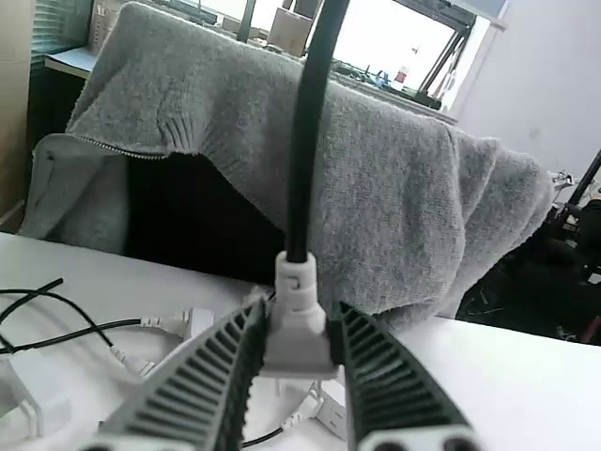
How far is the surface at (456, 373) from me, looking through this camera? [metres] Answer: Roughly 0.425 m.
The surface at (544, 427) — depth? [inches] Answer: It's roughly 16.2 in from the lens.
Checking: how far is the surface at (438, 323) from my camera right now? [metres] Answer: Looks like 0.486 m.
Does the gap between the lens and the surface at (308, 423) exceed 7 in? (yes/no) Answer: yes
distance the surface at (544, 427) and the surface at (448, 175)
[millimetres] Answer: Around 268 mm.
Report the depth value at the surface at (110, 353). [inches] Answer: Maybe 11.5 in.
